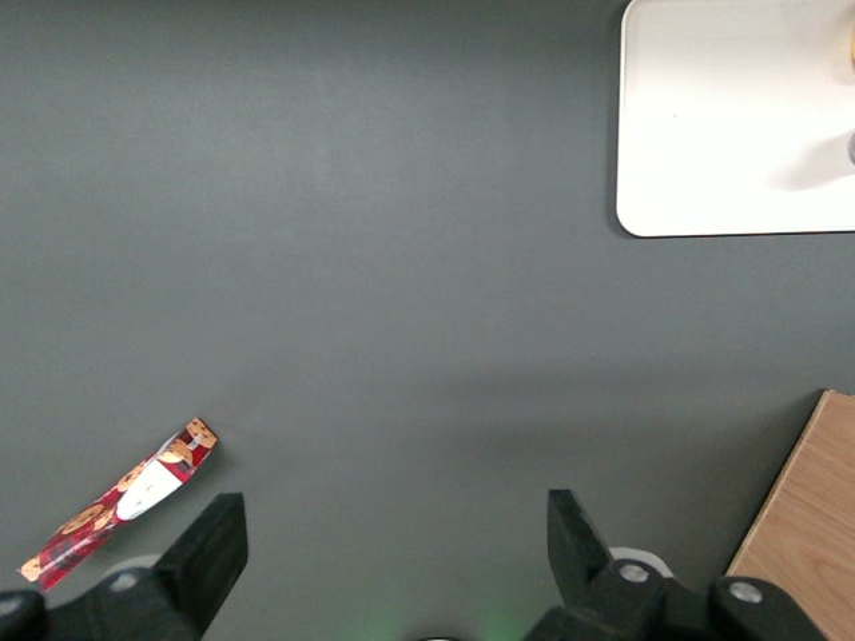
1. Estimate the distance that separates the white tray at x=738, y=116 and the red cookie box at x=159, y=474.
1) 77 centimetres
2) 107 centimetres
1
